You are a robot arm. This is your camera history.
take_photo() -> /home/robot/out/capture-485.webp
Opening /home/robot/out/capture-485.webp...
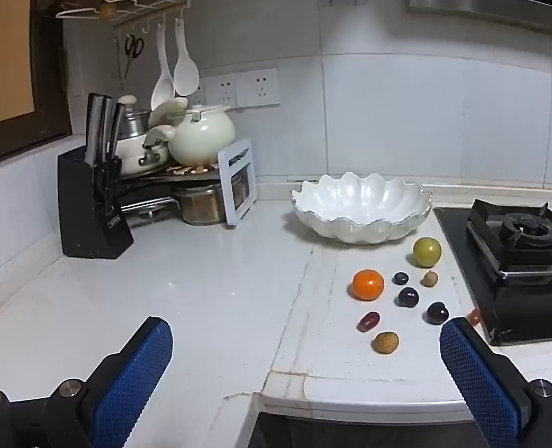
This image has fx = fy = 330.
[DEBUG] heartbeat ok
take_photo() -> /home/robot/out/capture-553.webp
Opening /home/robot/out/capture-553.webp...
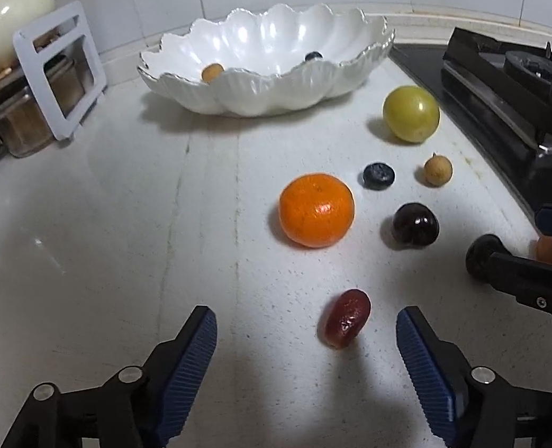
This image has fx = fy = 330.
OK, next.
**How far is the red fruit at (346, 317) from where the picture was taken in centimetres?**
About 14.8 cm.

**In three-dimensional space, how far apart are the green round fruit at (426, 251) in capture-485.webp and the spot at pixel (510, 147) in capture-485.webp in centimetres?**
About 44.5 cm.

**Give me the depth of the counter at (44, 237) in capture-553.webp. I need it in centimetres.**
About 24.2 cm.

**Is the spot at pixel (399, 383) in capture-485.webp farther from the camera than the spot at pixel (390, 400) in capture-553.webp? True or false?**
True.

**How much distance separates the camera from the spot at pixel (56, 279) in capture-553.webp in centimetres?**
About 20.8 cm.

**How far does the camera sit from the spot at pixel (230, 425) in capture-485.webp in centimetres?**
About 27.2 cm.

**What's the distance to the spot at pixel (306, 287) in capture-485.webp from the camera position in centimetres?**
About 47.7 cm.

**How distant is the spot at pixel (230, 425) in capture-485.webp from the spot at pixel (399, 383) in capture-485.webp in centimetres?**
About 17.8 cm.

